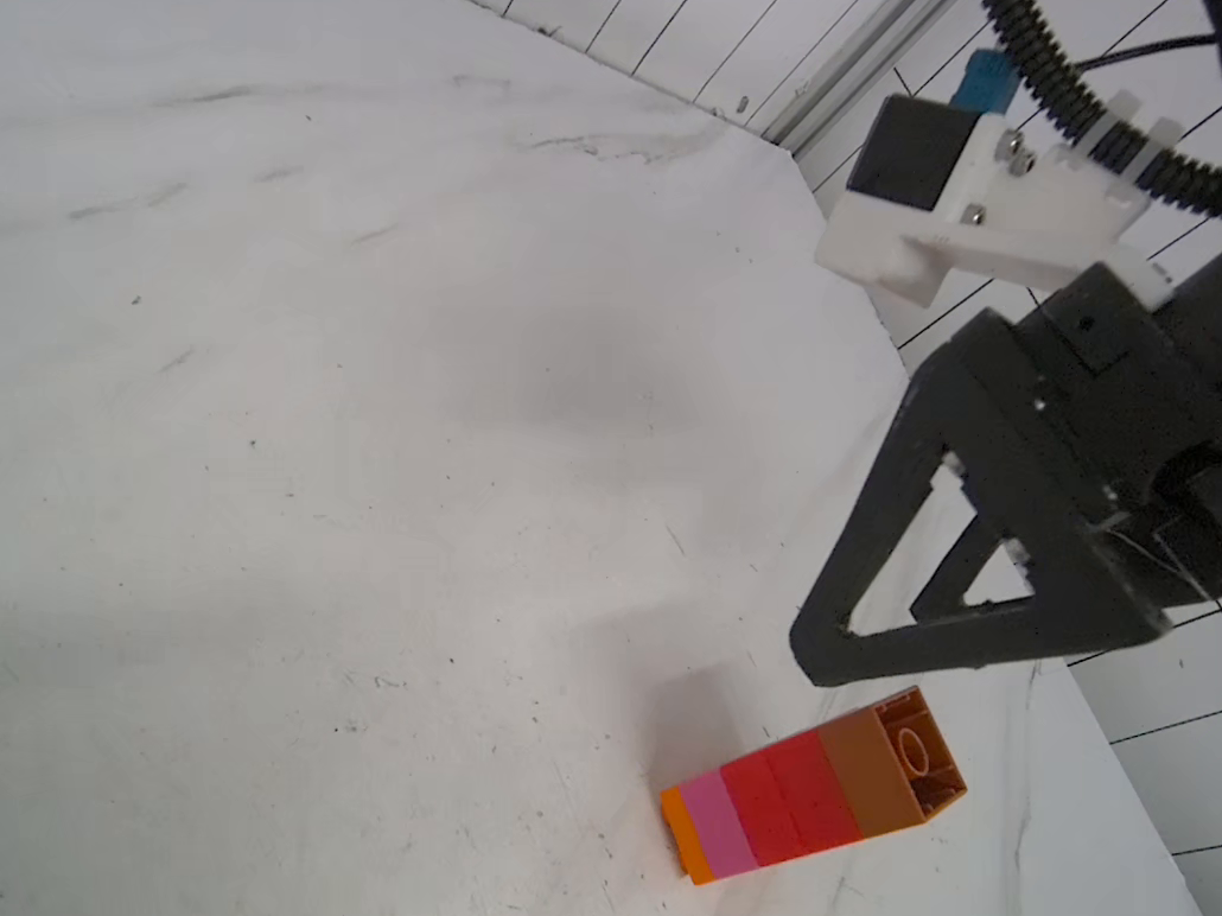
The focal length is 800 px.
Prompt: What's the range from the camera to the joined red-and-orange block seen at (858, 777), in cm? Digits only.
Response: 23

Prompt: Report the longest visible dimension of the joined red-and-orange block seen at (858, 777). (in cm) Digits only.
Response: 9

